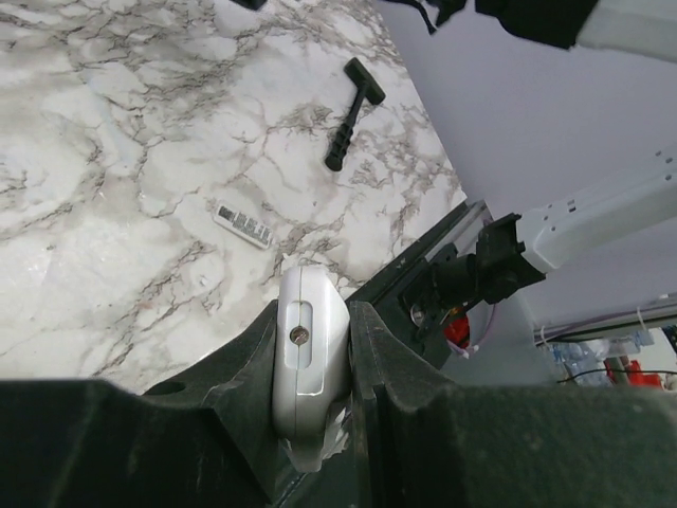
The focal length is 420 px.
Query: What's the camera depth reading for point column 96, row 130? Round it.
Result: 30 cm
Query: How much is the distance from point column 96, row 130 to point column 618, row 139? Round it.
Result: 72 cm
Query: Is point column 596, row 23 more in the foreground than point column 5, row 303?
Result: no
